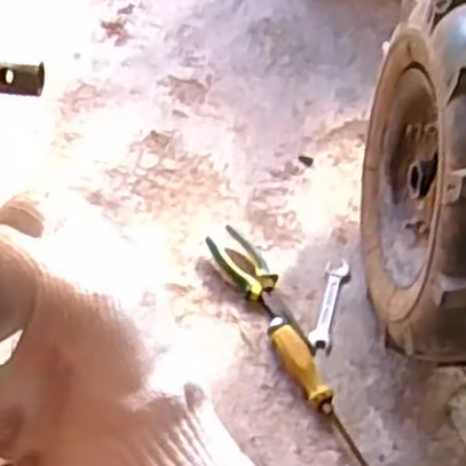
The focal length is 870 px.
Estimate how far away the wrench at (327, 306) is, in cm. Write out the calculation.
Opposite edges: (341, 260), (317, 350)
Actual span parallel to the image plane ≈ 13.8 cm
Span in the image = sqrt((341 - 317)^2 + (350 - 260)^2) = 93 px
Depth = focal length * actual span / span in the image = 870 * 13.8 / 93 = 129.1 cm
